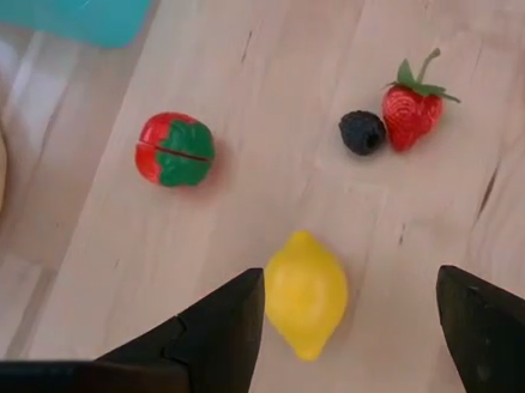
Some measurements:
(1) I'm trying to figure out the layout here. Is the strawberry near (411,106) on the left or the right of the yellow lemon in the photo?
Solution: right
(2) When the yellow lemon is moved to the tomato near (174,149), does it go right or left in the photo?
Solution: left
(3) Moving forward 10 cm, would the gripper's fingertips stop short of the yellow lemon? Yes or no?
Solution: no
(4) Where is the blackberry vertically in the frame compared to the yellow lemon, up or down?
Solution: up
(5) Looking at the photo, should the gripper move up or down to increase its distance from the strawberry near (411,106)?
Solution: down
